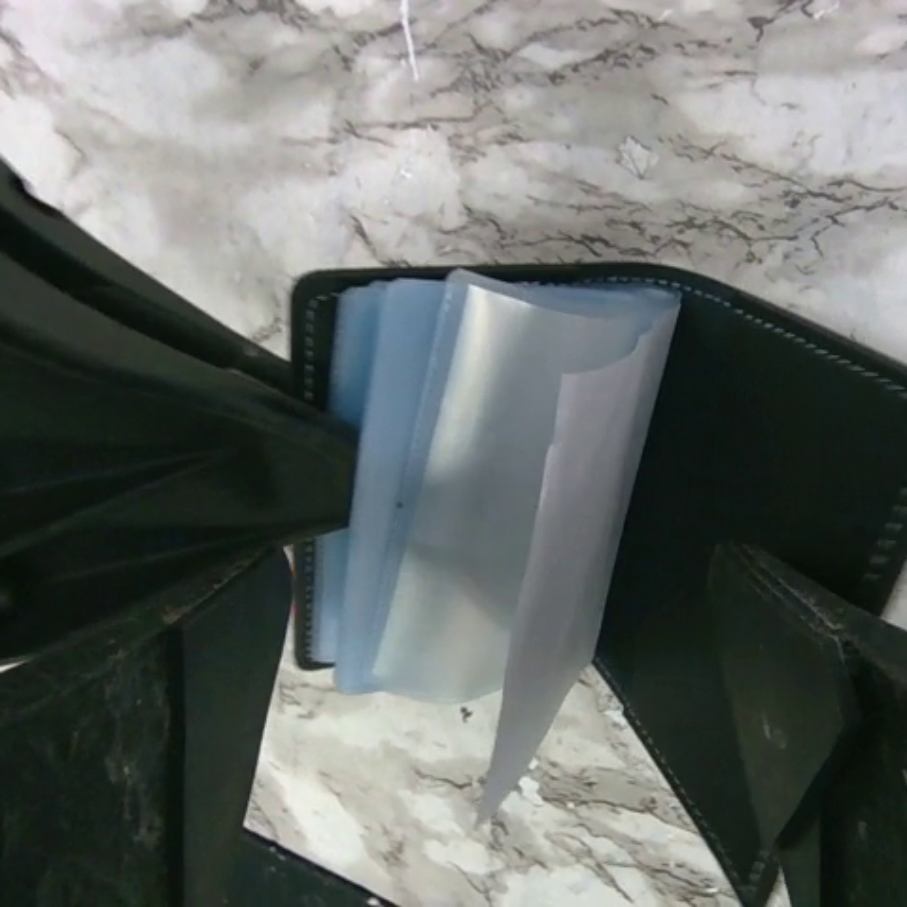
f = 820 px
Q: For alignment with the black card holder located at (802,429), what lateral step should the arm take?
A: 7.6 cm to the right
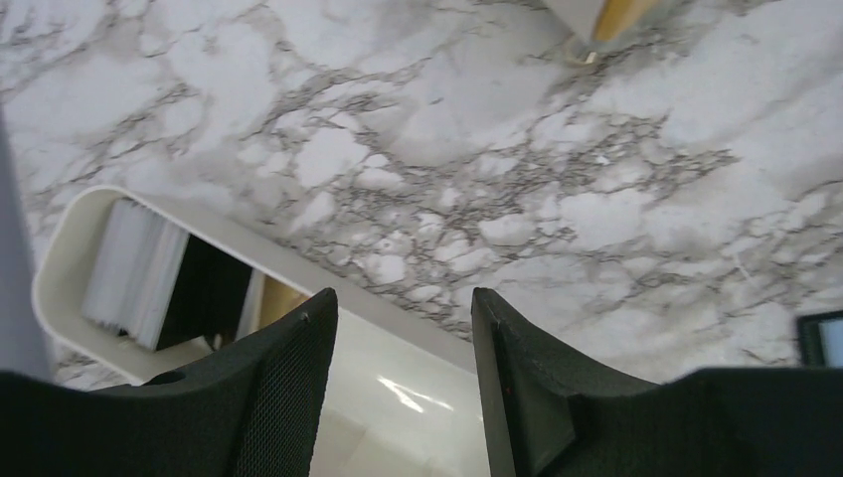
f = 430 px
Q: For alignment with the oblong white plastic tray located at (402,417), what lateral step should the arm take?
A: 1.0 cm to the left
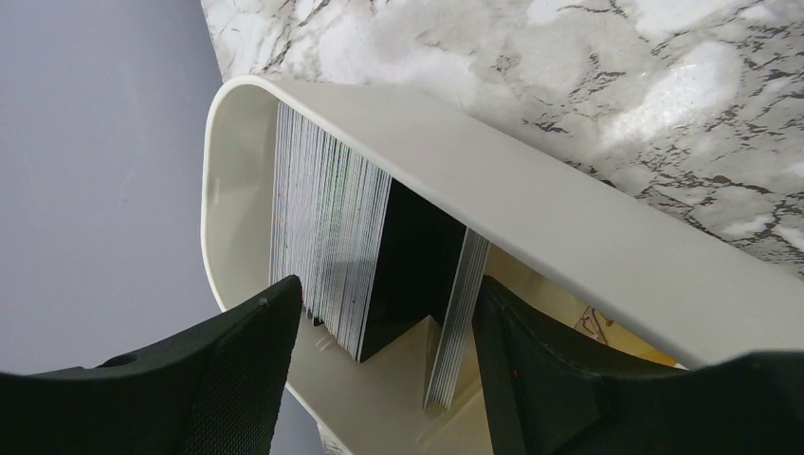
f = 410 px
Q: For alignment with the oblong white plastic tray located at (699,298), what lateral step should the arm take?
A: 7.1 cm to the right
